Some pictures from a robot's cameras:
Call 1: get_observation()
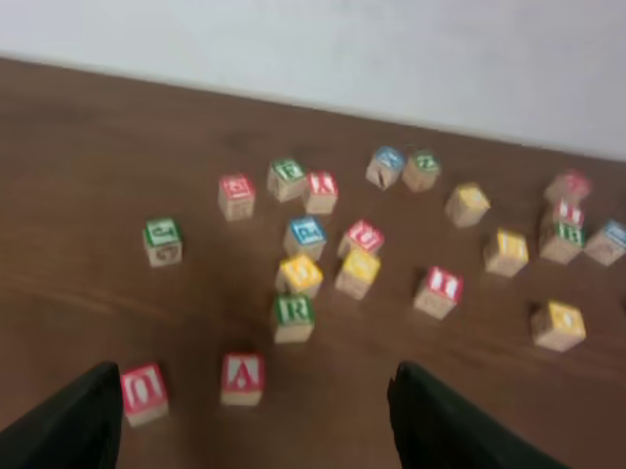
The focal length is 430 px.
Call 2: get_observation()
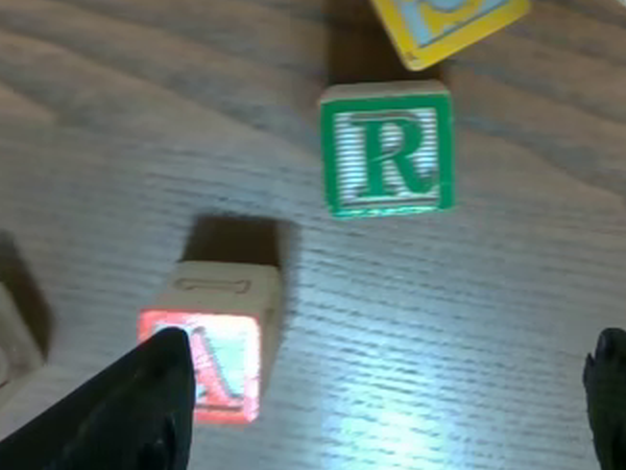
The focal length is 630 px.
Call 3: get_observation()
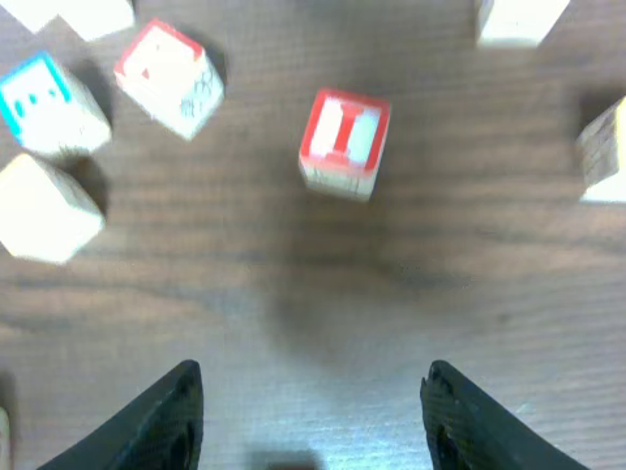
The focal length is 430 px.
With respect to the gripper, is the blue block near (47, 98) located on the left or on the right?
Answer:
Left
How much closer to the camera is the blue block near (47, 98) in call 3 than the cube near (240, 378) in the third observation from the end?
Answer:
5.4 in
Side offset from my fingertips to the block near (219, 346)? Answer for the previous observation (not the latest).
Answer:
1.6 in to the left
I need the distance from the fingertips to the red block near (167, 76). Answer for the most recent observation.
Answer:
5.6 in
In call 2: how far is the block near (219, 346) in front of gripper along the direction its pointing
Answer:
1.7 in
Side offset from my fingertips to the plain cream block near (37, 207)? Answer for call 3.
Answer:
4.4 in to the left
